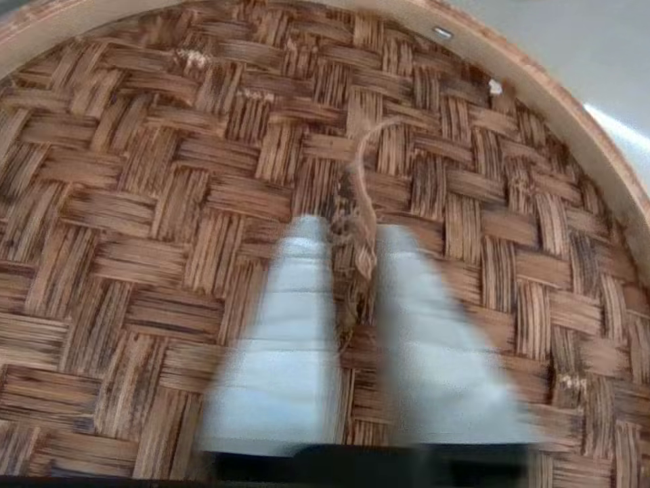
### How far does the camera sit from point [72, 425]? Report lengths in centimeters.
11.0 cm

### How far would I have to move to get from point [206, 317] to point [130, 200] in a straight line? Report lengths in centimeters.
4.5 cm

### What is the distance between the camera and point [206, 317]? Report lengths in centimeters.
12.6 cm

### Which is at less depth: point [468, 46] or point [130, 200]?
Point [130, 200]

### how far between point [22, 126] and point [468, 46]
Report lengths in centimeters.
17.5 cm

